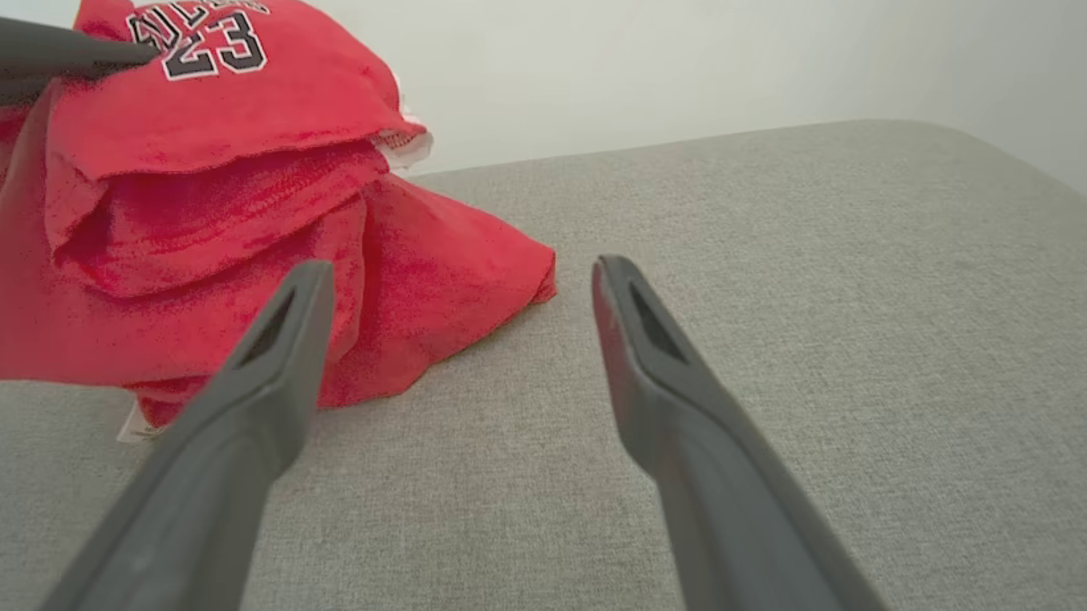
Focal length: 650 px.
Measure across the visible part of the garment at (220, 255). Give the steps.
True size: about 15.4 cm
Edge pixels: (109, 385), (384, 67)
Size in the image = sqrt((384 - 109)^2 + (385 - 67)^2) = 420 px
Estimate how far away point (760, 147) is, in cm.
48.6
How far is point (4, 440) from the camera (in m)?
0.305
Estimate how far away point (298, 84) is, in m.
0.235
